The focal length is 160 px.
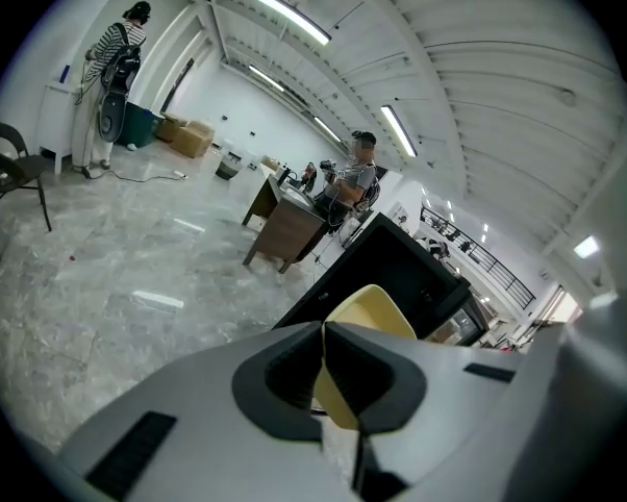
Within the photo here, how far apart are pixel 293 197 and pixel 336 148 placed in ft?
16.03

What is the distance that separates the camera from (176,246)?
1.04 metres

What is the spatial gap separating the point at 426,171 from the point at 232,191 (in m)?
4.44

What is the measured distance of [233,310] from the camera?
101.2 centimetres

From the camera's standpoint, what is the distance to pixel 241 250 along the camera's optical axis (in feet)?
5.08

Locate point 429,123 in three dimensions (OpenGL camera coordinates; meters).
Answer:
(1.893, 2.081, -1.757)

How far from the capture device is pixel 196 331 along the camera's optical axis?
2.421ft

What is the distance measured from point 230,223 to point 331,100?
4.04 m

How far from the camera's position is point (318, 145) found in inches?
189.49

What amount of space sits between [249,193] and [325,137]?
145.87 inches

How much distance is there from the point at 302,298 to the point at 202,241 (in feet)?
3.81

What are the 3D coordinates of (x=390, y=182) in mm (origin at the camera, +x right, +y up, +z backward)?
(2329, 2076, -4264)

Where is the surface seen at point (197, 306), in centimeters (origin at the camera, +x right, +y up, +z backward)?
(-74.4, -36.1, -85.4)

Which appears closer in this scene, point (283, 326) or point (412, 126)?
point (283, 326)

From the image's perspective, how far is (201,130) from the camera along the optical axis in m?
2.42

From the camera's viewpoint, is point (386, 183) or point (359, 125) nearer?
point (359, 125)

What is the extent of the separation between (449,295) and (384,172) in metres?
5.54

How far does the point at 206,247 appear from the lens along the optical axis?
126.9cm

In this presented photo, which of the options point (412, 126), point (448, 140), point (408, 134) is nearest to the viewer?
point (448, 140)

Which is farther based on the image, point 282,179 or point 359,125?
point 359,125

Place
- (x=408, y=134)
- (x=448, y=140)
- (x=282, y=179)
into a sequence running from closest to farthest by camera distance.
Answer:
1. (x=282, y=179)
2. (x=448, y=140)
3. (x=408, y=134)

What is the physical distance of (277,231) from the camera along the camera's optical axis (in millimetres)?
1316

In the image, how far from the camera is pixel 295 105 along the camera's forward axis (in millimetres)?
3987
